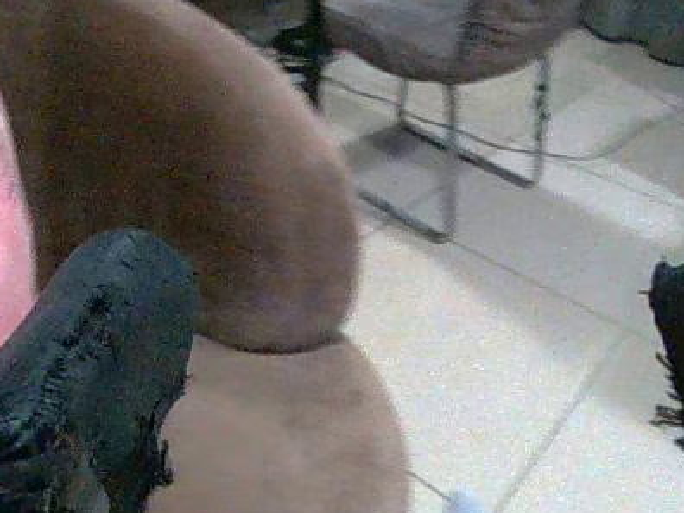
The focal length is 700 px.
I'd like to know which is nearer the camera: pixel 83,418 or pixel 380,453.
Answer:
pixel 83,418
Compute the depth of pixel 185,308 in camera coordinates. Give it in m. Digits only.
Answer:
0.10
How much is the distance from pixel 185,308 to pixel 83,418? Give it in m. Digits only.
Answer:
0.03
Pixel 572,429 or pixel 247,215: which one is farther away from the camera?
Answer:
pixel 572,429
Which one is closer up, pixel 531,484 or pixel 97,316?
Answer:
pixel 97,316
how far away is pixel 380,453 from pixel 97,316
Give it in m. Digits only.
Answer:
0.61
